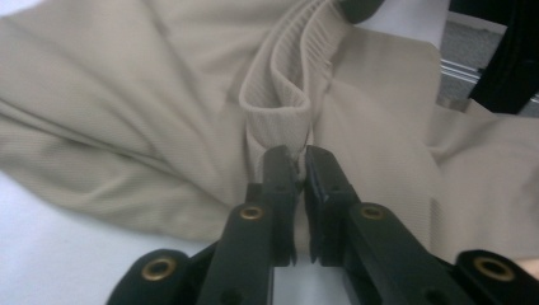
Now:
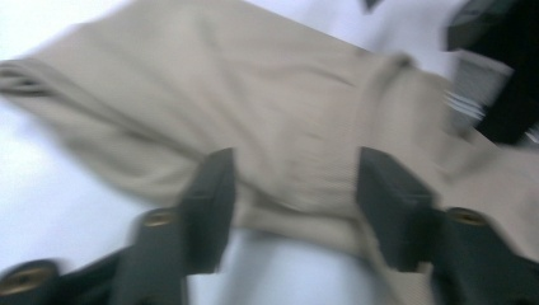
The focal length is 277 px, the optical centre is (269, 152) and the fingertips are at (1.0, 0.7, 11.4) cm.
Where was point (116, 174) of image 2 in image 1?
[58, 192]
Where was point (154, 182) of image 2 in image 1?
[101, 197]
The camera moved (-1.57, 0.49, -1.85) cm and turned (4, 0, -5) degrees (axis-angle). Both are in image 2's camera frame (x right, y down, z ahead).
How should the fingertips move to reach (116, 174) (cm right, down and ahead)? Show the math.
Same point in image 1: (58, 192)
Lens distortion: small
With the camera's turn undone = (58, 192) rotated by (-4, 0, 5) degrees = (52, 193)
Shift in x = 52 - 116 = -64 px
Pixels from centre = 52 - 269 = -217 px
Depth = (focal length * move right - pixels from centre * move ahead) / shift = (277 * (-1.57) - (-217) * (-1.85)) / (-64) = (-434.89 - 401.45) / (-64) = -836.34 / (-64) = 13.1 cm
Right of the camera = (x - centre x) * depth / focal length = (116 - 269) * 13.1 / 277 = -7.2 cm
Down from the camera = (y - centre y) * depth / focal length = (174 - 152) * 13.1 / 277 = 1.0 cm
Offset = (right, down, depth) - fingertips = (-7.2, 1.0, 13.1) - (1.0, 0.7, 11.4) = (-8.2, 0.3, 1.7) cm
Would closing now pinch that exact spot? no
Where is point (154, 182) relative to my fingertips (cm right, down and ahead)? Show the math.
Same point in image 1: (101, 197)
Lens distortion: small
With the camera's turn undone = (101, 197) rotated by (-4, 0, 5) degrees = (95, 202)
Shift in x = 95 - 154 = -59 px
Pixels from centre = 95 - 269 = -174 px
Depth = (focal length * move right - pixels from centre * move ahead) / shift = (277 * (-1.57) - (-174) * (-1.85)) / (-59) = (-434.89 - 321.9) / (-59) = -756.79 / (-59) = 12.8 cm
Right of the camera = (x - centre x) * depth / focal length = (154 - 269) * 12.8 / 277 = -5.3 cm
Down from the camera = (y - centre y) * depth / focal length = (182 - 152) * 12.8 / 277 = 1.4 cm
Offset = (right, down, depth) - fingertips = (-5.3, 1.4, 12.8) - (1.0, 0.7, 11.4) = (-6.3, 0.7, 1.4) cm
Would closing now pinch that exact spot? no
